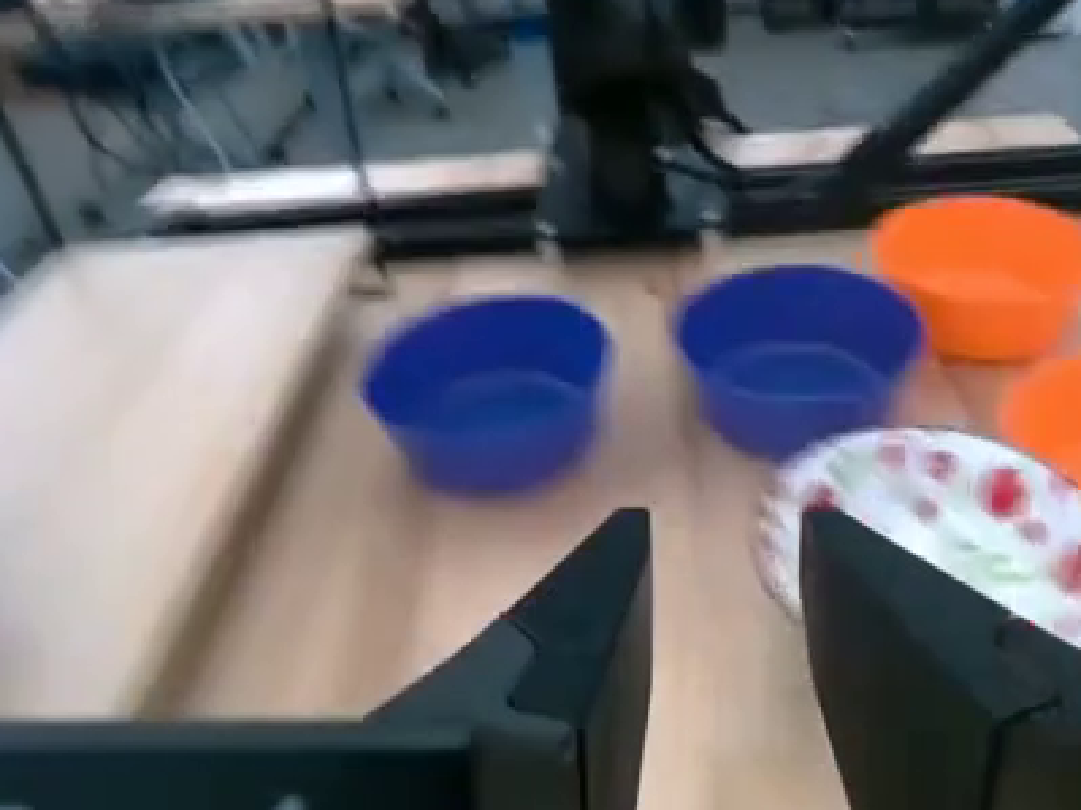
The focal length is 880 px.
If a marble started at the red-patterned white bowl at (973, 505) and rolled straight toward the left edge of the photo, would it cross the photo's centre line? yes
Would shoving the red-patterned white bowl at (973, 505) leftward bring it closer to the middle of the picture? yes
